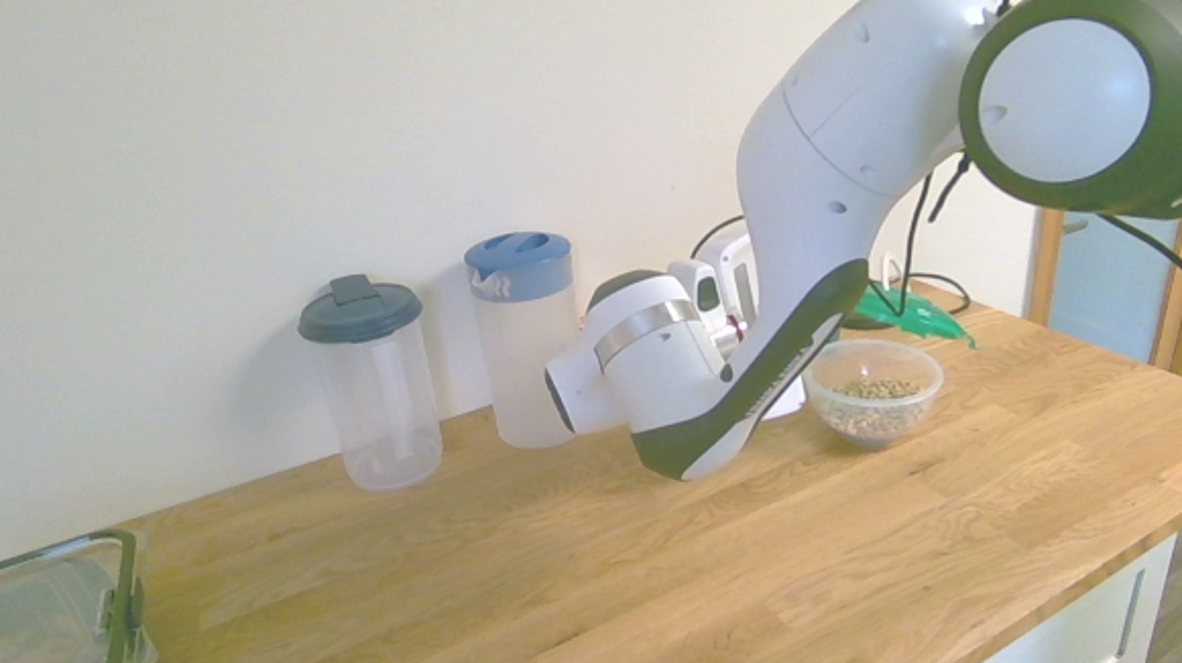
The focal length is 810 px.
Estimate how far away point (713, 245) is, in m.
0.799
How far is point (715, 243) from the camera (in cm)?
80.2
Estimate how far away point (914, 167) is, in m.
0.473
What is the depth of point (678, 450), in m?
0.628
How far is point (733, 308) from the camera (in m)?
0.788
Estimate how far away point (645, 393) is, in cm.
64.6
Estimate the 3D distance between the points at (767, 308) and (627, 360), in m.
0.152
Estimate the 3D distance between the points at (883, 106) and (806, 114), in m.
0.046
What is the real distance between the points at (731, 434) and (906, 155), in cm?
25.8
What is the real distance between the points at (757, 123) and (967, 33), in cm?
13.5
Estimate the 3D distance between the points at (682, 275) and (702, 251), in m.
0.037
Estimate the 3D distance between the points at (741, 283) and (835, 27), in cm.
36.0
